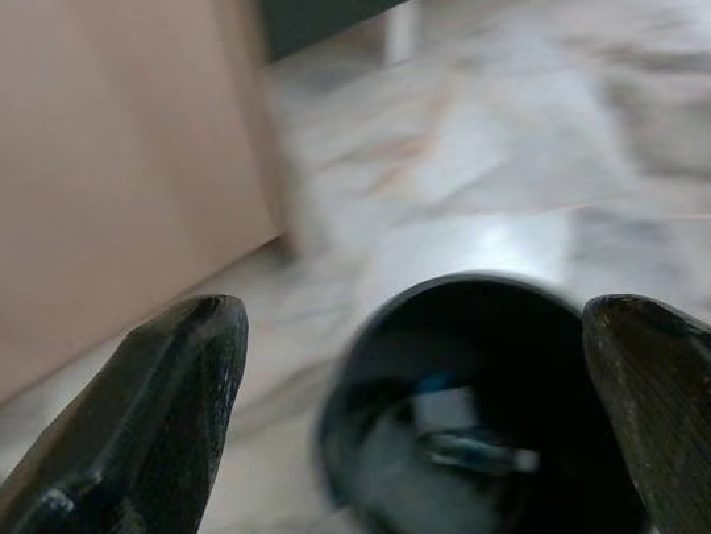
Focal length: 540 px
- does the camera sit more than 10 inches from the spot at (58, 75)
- Yep.
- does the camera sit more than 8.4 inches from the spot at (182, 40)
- Yep.
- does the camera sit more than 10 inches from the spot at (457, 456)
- Yep.
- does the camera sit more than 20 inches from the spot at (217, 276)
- Yep.
